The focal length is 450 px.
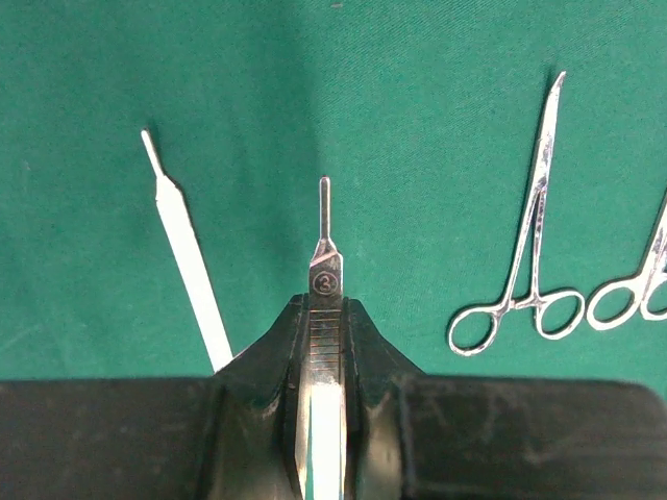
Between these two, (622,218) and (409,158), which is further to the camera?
(622,218)

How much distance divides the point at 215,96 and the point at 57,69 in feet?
0.143

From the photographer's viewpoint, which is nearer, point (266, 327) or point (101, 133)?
point (101, 133)

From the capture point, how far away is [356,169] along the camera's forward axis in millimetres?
155

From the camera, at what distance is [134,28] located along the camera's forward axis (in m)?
0.123

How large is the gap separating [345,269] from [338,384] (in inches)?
2.31

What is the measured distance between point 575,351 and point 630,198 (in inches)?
3.28

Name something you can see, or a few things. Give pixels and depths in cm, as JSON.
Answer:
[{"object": "flat steel handle", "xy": [326, 273], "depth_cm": 13.1}]

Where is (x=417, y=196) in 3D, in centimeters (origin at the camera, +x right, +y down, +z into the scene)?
(3.1, -2.0, 16.5)

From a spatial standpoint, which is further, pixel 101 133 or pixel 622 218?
pixel 622 218

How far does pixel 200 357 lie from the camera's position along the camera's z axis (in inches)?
7.38

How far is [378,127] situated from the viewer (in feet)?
0.489

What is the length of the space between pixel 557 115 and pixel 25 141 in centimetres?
17.3

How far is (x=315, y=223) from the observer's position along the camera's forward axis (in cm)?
16.4

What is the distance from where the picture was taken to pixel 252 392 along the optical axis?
71 mm

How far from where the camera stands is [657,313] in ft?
0.712

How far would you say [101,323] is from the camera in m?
0.171

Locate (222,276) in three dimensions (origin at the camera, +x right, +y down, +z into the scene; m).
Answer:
(-0.042, 0.010, 0.169)
